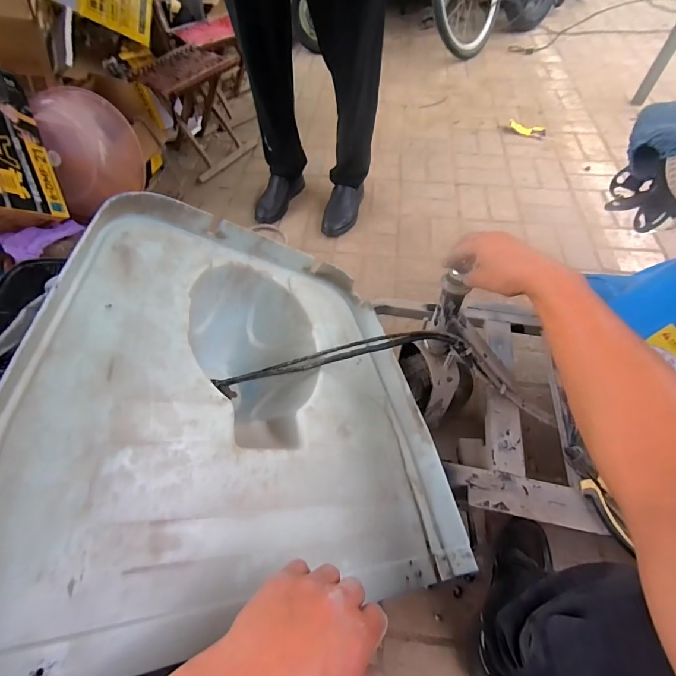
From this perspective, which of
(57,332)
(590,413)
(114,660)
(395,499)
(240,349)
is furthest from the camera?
(240,349)

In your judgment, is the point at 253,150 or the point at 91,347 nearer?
the point at 91,347

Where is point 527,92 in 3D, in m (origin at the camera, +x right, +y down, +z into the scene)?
(0.847, -1.099, 1.613)

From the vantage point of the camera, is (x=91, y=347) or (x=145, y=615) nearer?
(x=145, y=615)

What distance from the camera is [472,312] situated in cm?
77.4

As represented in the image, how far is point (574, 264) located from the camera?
3.553 ft

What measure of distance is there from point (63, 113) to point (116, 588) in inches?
49.62

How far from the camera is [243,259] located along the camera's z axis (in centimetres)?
58.6

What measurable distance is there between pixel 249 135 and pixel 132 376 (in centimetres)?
136.8

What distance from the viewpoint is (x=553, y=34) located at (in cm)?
192.1

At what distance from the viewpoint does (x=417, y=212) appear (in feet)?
3.94

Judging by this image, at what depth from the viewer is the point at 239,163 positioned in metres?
1.37

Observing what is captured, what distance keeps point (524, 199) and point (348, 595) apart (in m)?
1.31

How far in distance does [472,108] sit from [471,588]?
1.76 metres

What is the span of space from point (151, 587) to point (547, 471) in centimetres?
73.8

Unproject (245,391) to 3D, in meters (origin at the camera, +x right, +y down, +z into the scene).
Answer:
(-0.160, 0.092, 0.619)

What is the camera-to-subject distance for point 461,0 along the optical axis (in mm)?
1681

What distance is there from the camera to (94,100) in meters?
1.06

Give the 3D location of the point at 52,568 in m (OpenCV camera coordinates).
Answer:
(-0.207, 0.167, 0.261)

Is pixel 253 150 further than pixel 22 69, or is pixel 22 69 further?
pixel 253 150

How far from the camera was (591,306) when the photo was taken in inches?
13.30

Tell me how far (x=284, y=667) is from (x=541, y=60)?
2.44 m

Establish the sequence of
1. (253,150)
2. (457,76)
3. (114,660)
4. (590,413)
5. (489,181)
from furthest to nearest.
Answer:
(457,76) → (253,150) → (489,181) → (590,413) → (114,660)
